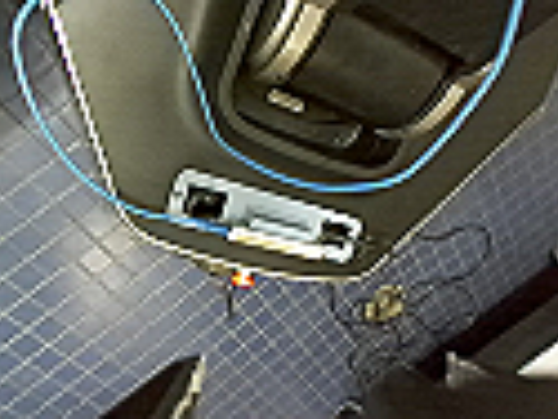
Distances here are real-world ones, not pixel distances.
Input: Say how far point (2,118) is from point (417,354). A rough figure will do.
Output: 116 cm
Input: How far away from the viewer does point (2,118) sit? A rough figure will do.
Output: 59 cm
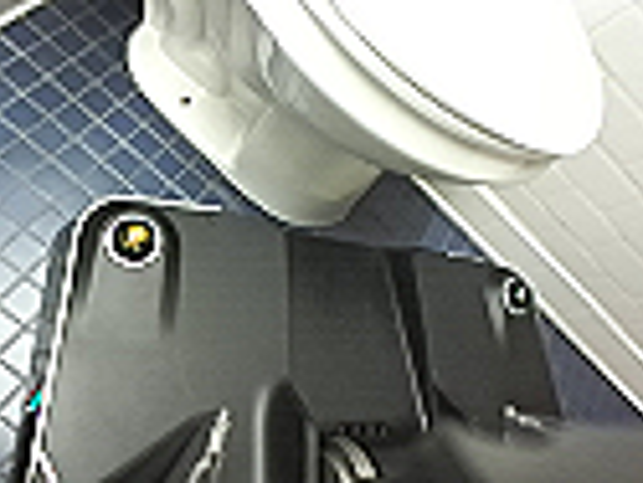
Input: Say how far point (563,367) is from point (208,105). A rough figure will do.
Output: 107 cm
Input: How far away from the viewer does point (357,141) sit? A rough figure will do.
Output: 56 cm
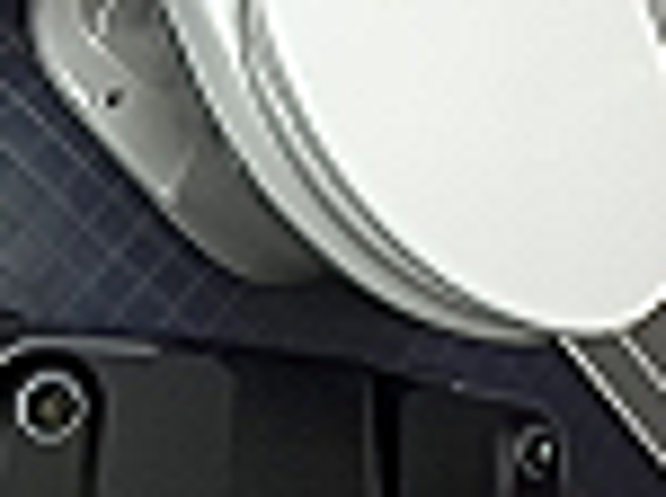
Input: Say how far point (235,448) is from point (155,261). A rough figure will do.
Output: 36 cm
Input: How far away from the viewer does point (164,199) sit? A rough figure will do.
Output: 100 cm
